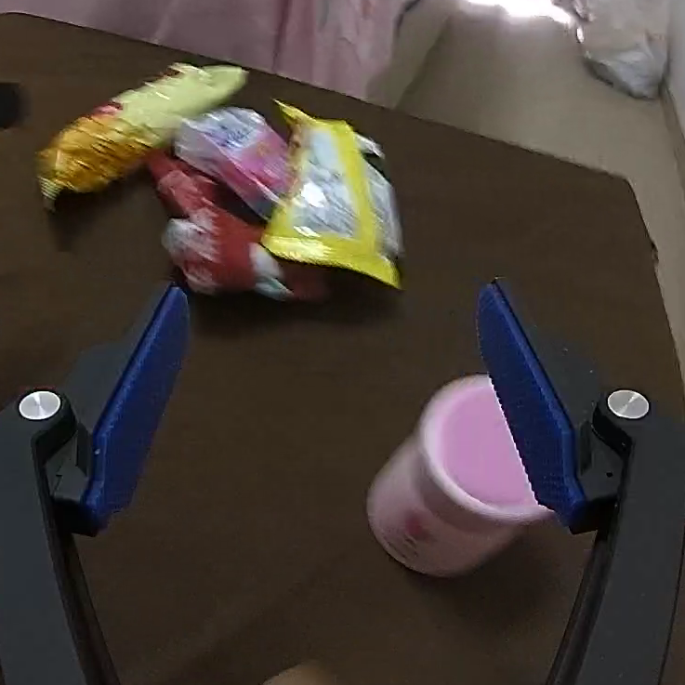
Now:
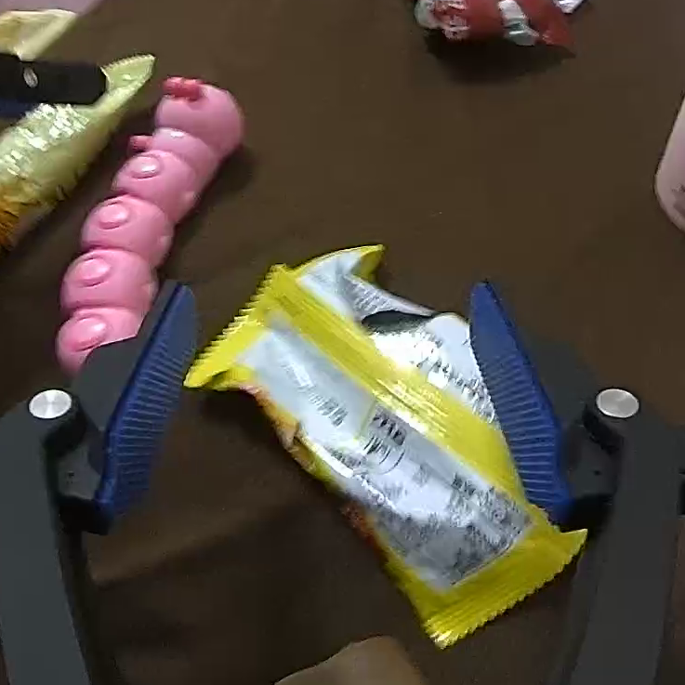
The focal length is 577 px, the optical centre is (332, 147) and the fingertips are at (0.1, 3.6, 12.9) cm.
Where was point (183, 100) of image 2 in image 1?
out of view
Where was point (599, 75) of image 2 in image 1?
[341, 348]
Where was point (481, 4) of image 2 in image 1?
[233, 250]
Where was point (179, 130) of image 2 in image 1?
out of view
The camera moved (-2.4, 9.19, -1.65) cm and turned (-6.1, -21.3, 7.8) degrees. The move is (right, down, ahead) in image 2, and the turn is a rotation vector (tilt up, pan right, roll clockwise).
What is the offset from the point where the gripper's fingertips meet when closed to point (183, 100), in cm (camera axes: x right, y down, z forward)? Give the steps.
Match in image 1: out of view, so can't triangulate
Estimated depth: about 22.9 cm
Right of the camera: about -6.1 cm
Down from the camera: about -1.9 cm
Offset = (right, down, depth) - fingertips = (-6.1, -1.9, 22.9) - (0.1, 3.6, 12.9) = (-6.2, -5.5, 10.0) cm
Between the fingers? no
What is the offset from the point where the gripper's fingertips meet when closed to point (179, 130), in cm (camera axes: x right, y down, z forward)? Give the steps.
Match in image 1: out of view, so can't triangulate
Estimated depth: about 22.8 cm
Right of the camera: about -6.2 cm
Down from the camera: about -0.7 cm
Offset = (right, down, depth) - fingertips = (-6.2, -0.7, 22.8) - (0.1, 3.6, 12.9) = (-6.3, -4.3, 9.9) cm
Between the fingers? no
